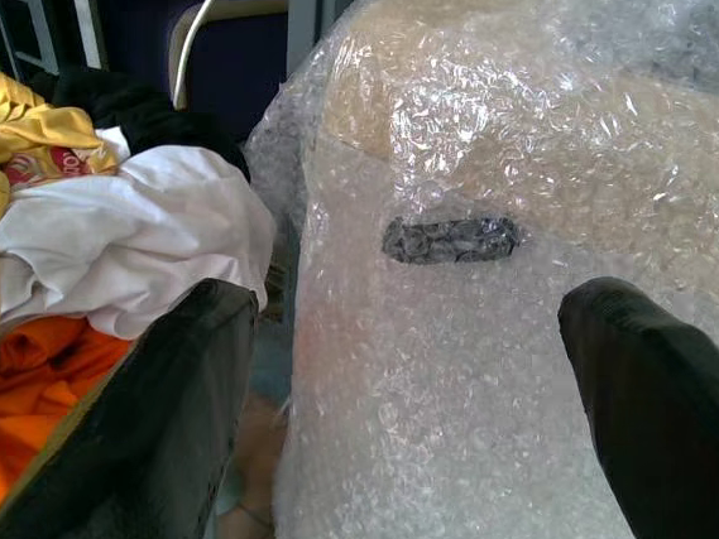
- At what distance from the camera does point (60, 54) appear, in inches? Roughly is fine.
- 44 inches, roughly.
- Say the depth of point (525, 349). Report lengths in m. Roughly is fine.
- 0.18 meters, roughly.
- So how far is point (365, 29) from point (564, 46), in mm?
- Best guess: 71 millimeters.
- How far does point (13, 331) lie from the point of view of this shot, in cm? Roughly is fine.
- The depth is 26 centimeters.
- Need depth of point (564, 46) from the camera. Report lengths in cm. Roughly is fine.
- It's about 15 centimeters away.
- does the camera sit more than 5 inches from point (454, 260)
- yes
